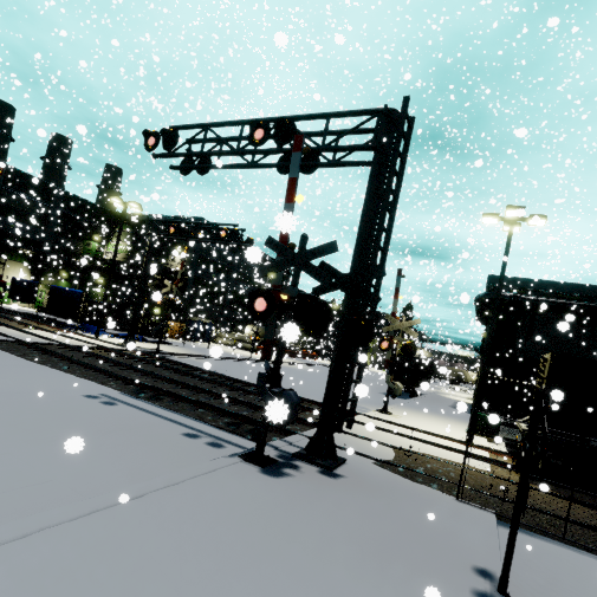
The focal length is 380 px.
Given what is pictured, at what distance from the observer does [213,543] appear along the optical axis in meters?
4.66

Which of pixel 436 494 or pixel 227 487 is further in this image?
pixel 436 494

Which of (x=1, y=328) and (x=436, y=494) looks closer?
(x=436, y=494)

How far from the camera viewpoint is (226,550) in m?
4.55

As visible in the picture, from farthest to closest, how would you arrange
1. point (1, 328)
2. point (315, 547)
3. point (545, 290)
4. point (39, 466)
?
point (545, 290), point (1, 328), point (39, 466), point (315, 547)

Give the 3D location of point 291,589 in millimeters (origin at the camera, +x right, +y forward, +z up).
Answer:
(-78, 4035, -3321)

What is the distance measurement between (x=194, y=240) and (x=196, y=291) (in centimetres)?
2396

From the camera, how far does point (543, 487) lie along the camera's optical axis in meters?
6.24

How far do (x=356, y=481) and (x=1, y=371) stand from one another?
1216cm

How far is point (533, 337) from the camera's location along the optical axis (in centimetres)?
2782

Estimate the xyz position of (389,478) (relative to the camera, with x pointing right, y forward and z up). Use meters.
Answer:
(2.19, 8.71, -4.34)

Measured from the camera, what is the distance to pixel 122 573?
3764mm

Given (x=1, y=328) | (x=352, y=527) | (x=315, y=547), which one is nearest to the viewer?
(x=315, y=547)

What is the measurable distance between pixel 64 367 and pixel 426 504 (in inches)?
563

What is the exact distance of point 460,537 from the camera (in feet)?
20.5

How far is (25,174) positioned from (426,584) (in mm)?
54535

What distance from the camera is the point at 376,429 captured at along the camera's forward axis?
14.3 meters

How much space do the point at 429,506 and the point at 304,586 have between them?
4322 millimetres

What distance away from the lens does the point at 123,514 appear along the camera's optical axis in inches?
192

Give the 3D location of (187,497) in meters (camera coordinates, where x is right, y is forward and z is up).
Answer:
(-1.76, 5.76, -3.17)

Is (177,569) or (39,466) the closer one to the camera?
(177,569)

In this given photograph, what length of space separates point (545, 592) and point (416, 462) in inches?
198

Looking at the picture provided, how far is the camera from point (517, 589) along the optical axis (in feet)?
18.0
